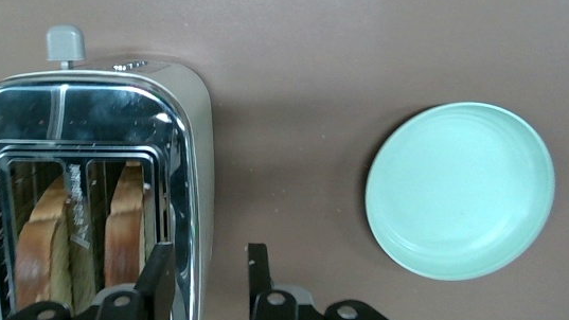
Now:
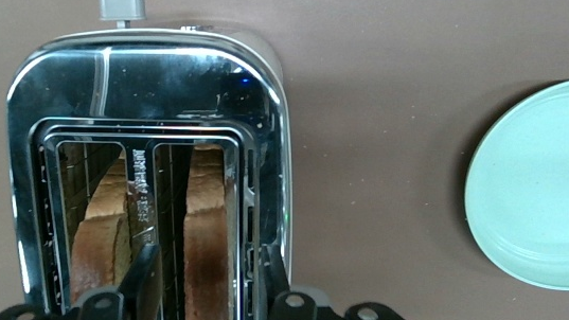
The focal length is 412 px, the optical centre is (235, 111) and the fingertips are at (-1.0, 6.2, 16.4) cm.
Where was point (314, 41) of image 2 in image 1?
[238, 72]
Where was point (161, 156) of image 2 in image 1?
[96, 170]
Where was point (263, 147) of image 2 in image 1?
[172, 163]
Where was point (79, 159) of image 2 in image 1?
[28, 174]
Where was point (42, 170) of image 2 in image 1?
out of view
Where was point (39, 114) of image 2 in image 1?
out of view
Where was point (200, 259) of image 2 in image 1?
[117, 252]
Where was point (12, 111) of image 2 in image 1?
out of view
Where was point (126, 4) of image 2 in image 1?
[69, 48]
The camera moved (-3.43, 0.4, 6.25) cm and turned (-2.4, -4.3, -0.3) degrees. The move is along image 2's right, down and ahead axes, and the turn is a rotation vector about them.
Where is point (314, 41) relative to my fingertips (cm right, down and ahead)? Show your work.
Match in image 1: (238, 72)
Lens distortion: small
Corrected for the turn = (238, 72) rotated by (2.4, 4.3, 0.3) degrees = (269, 54)
Shift in x = 269 − 314 = -45 px
Pixels from centre = 269 − 235 = 34 px
Depth = (focal length × move right − pixels from centre × move ahead) / shift = (412 × (-3.43) − 34 × 6.25) / (-45) = (-1413.16 − 212.5) / (-45) = -1625.66 / (-45) = 36.1 cm
Right of the camera = (x − centre x) × depth / focal length = (314 − 235) × 36.1 / 412 = 6.9 cm
Down from the camera = (y − centre y) × depth / focal length = (41 − 111) × 36.1 / 412 = -6.1 cm
From the fingertips = (right, down, depth) − fingertips = (6.9, -6.1, 36.1) − (-1.0, 6.2, 16.4) = (7.9, -12.3, 19.7) cm
Between the fingers? no
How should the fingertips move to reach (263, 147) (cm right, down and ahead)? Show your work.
Match in image 1: (172, 163)
Lens distortion: small
Corrected for the turn = (172, 163) rotated by (2.4, 4.3, 0.3) degrees = (203, 145)
Shift in x = 203 − 263 = -60 px
Pixels from centre = 203 − 235 = -32 px
Depth = (focal length × move right − pixels from centre × move ahead) / shift = (412 × (-3.43) − (-32) × 6.25) / (-60) = (-1413.16 − (-200)) / (-60) = -1213.16 / (-60) = 20.2 cm
Right of the camera = (x − centre x) × depth / focal length = (263 − 235) × 20.2 / 412 = 1.4 cm
Down from the camera = (y − centre y) × depth / focal length = (147 − 111) × 20.2 / 412 = 1.8 cm
From the fingertips = (right, down, depth) − fingertips = (1.4, 1.8, 20.2) − (-1.0, 6.2, 16.4) = (2.4, -4.4, 3.8) cm
Between the fingers? no
